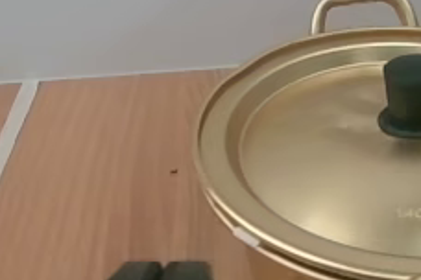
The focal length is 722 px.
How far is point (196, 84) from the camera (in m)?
0.475
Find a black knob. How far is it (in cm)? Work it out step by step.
Pixel: (414, 96)
Edges: (415, 54), (415, 139)
Size in the image = 139 - 54 = 85 px
Real size: about 3.2 cm
Distance = focal length * real size / size in the image = 722 * 3.2 / 85 = 27.2 cm
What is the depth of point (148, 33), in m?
0.479
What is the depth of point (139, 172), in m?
0.392
